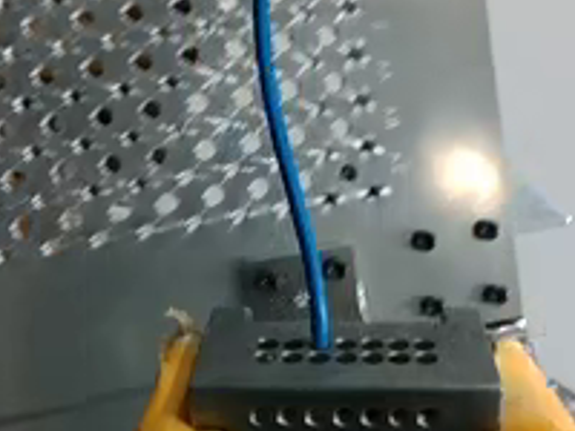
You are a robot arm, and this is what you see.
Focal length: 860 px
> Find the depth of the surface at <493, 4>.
15.6 inches
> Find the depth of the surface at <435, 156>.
15.0 inches
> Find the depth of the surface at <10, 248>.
14.5 inches
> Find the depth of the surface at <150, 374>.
14.9 inches
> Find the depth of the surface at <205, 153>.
14.8 inches
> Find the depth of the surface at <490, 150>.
15.1 inches
